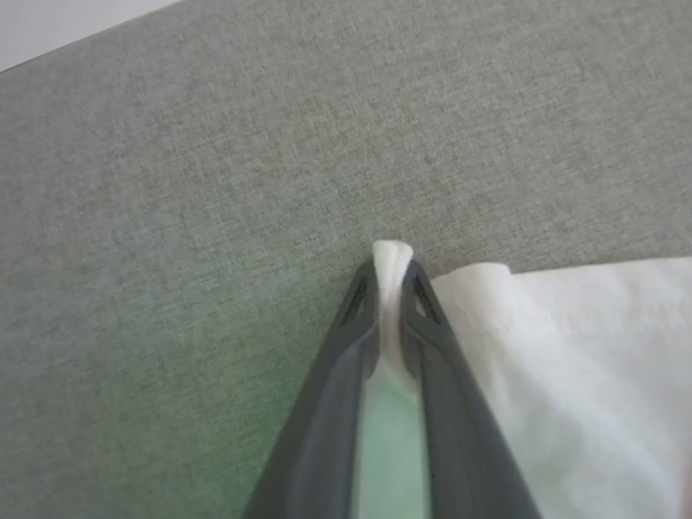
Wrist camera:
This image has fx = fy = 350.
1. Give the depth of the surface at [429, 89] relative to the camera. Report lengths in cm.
It's roughly 9.7 centimetres from the lens.
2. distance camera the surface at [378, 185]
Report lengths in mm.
About 98 millimetres.
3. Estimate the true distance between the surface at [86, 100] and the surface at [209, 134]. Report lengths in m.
Around 0.039 metres, point to point.
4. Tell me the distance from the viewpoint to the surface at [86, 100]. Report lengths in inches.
I'd say 4.2 inches.
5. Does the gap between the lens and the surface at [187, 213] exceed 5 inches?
no
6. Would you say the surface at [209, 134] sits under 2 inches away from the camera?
no
